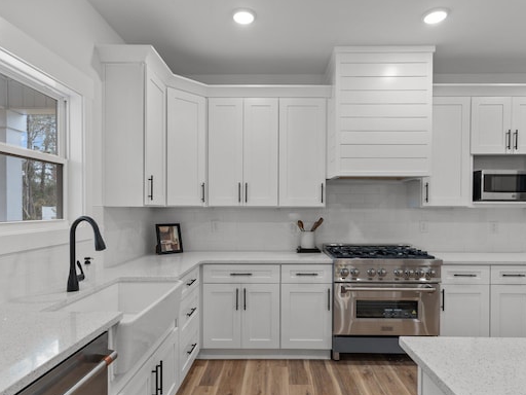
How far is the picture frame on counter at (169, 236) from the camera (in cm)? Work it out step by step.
Endpoints: (169, 223), (169, 253)
Actual span ~ 30.0 cm
Span in the image = 253 - 223 = 30 px
Focal length ~ 360 px
Distance = focal length * actual span / span in the image = 360 * 30.0 / 30 = 360.0 cm
